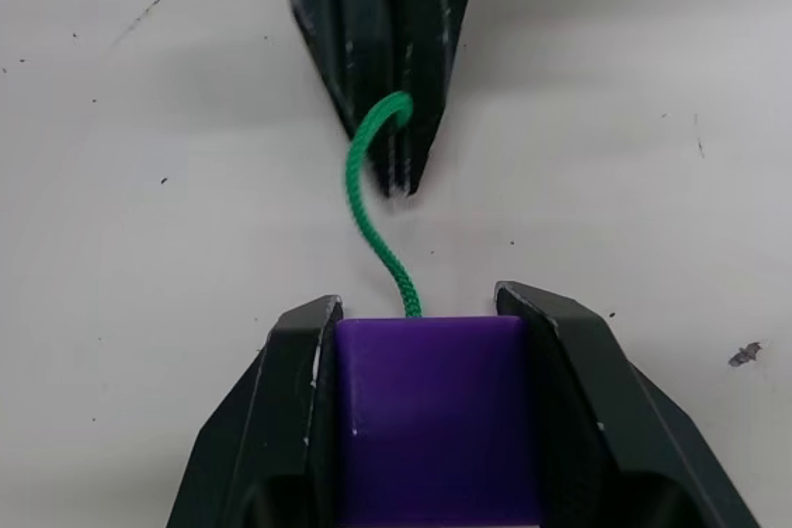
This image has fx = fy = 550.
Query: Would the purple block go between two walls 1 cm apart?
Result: Nope.
